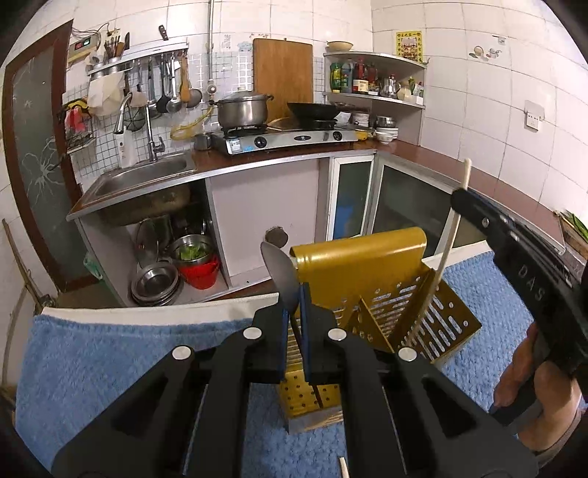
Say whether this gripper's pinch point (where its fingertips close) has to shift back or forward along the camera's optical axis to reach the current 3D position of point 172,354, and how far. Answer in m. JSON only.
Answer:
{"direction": "back", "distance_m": 0.068}

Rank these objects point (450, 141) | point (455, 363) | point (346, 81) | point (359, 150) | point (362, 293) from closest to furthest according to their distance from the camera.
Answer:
point (362, 293) → point (455, 363) → point (359, 150) → point (450, 141) → point (346, 81)

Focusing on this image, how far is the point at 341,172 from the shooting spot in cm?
111.9

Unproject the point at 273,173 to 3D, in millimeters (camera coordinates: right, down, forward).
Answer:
(-89, -271, 986)

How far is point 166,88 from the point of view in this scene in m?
0.88

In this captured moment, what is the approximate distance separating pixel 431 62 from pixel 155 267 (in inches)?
86.96

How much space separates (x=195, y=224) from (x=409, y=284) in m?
1.31

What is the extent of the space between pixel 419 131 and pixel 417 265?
165.9 cm

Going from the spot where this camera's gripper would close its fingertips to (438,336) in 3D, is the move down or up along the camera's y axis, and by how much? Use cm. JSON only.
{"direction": "down", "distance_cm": 5.9}

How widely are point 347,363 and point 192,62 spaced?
144.8cm

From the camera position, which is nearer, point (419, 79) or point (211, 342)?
point (211, 342)

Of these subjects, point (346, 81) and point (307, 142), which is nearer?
point (307, 142)

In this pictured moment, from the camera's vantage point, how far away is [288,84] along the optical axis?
1.25m

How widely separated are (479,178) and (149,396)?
4.415 feet

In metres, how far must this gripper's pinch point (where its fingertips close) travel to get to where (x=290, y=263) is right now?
0.02

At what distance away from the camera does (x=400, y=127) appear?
1.49 meters

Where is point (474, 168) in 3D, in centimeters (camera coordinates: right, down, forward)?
(113.4, -41.2, 104.8)

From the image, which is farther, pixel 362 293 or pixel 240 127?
pixel 240 127

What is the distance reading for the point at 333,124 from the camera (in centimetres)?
114.7

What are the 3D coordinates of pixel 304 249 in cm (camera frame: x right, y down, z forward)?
(0.6, 0.9, 13.8)

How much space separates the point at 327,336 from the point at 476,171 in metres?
1.49

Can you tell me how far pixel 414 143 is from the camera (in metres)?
1.44

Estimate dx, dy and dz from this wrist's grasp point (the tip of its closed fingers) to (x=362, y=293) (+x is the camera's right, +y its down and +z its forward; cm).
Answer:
(5.2, 1.0, 3.0)

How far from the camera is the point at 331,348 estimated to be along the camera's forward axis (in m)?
0.07

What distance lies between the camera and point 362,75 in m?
1.22

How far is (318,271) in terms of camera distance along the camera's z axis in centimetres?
13.5

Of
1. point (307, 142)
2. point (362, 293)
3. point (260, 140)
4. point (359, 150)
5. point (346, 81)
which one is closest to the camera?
point (362, 293)
